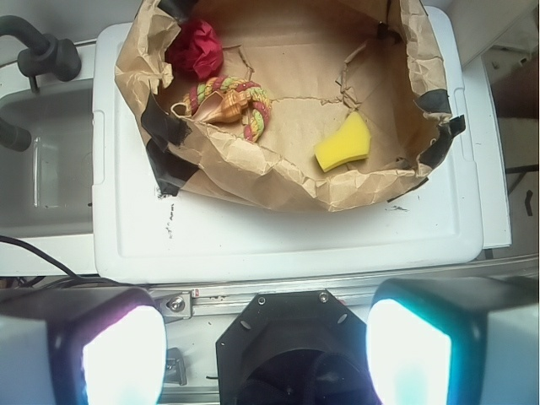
- the sponge seen at (x=345, y=143) depth value (millimeters): 267
- point (x=281, y=136) distance from lens (millimeters): 301
- range the sponge seen at (x=345, y=143) to point (x=417, y=14) (millimeters): 117
- point (x=417, y=14) vs point (x=61, y=143) nearer: point (x=417, y=14)
- straight-line distance point (x=61, y=143) to point (x=428, y=57) (millimeters): 372
- camera proximity point (x=418, y=196) vs point (x=428, y=57): point (x=428, y=57)
- camera-to-point (x=357, y=88) distance (millimeters): 304
